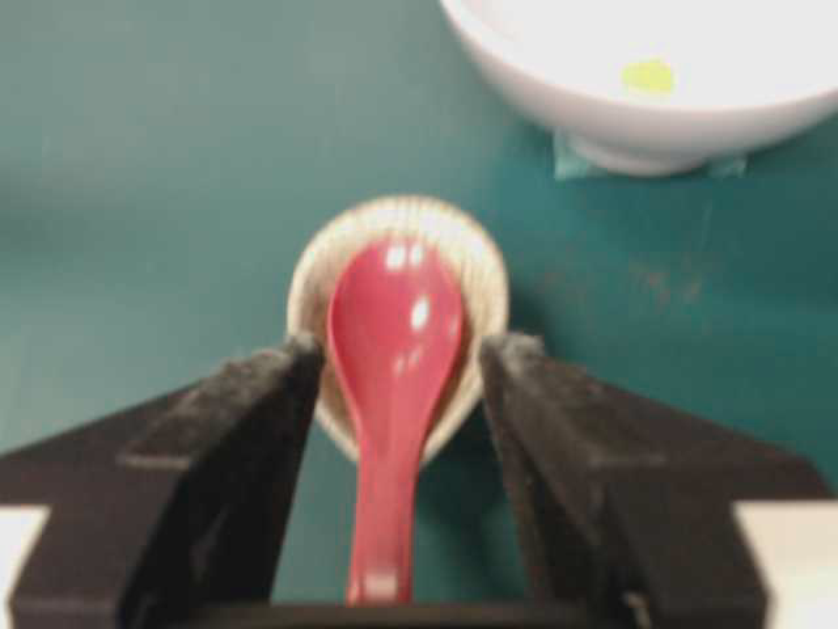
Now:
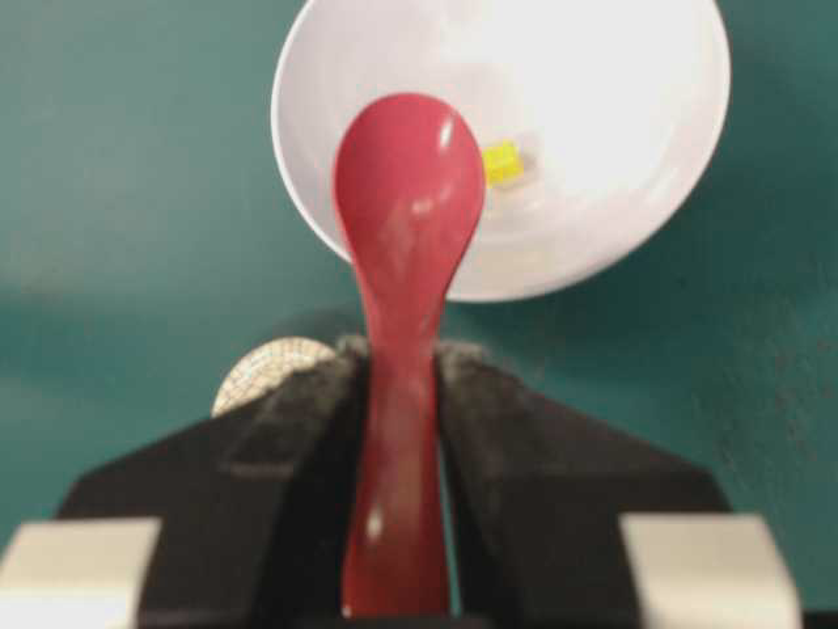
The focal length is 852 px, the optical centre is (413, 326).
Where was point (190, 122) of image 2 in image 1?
[299, 46]
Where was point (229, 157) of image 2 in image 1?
[340, 77]
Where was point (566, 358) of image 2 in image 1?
[732, 281]
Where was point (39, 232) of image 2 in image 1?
[105, 120]
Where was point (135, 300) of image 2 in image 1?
[210, 189]
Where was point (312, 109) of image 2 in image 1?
out of view
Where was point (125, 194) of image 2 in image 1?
[214, 97]
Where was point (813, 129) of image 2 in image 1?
out of view
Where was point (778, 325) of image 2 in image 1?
out of view
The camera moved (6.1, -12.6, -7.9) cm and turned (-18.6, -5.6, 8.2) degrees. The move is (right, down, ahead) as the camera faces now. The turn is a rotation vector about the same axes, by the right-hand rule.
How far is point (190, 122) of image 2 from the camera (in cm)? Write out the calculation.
Match in image 1: (299, 46)
Lens distortion: small
Corrected for the turn = (299, 46) rotated by (18.6, 5.6, -8.2) degrees = (303, -286)
Parallax in y = -286 - 122 = -408 px
Pixels from centre = -286 - 326 = -612 px
Depth = (focal length * move down - pixels from centre * move ahead) / parallax = (852 * (-12.6) - (-612) * (-7.9)) / (-408) = (-10735.2 - 4834.8) / (-408) = -15570 / (-408) = 38.2 cm
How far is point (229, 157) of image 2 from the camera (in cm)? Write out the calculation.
Match in image 1: (340, 77)
Lens distortion: small
Corrected for the turn = (340, 77) rotated by (18.6, 5.6, -8.2) degrees = (356, -254)
Parallax in y = -254 - 157 = -411 px
Pixels from centre = -254 - 326 = -580 px
Depth = (focal length * move down - pixels from centre * move ahead) / parallax = (852 * (-12.6) - (-580) * (-7.9)) / (-411) = (-10735.2 - 4582) / (-411) = -15317.2 / (-411) = 37.3 cm
